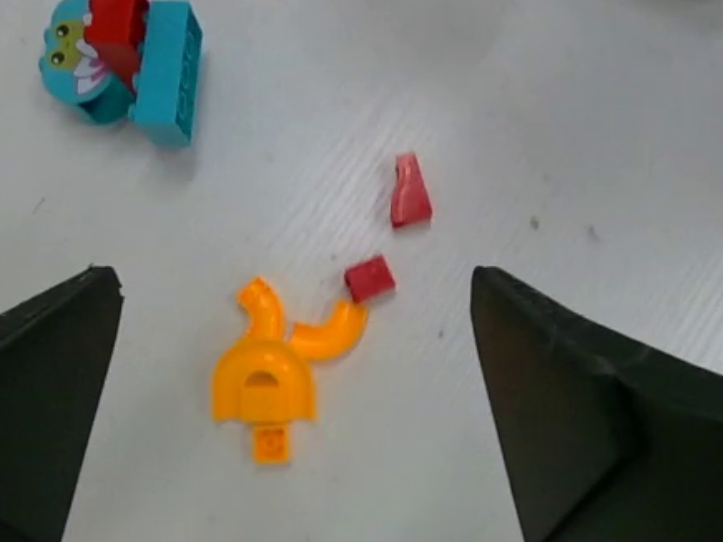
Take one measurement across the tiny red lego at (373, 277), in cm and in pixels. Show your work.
Physical span ≈ 2.1 cm
Edges: (347, 288), (389, 271)
Span in the image = √((389 - 347)² + (288 - 271)²) = 45 px
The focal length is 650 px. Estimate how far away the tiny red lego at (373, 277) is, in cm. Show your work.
Depth = focal length · physical span / span in the image = 650 · 2.1 / 45 = 30.3 cm
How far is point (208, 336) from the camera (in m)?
0.315
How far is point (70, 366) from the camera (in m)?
0.122
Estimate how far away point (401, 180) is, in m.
0.313
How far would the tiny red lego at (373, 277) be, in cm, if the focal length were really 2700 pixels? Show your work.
Depth = focal length · physical span / span in the image = 2700 · 2.1 / 45 = 126.0 cm
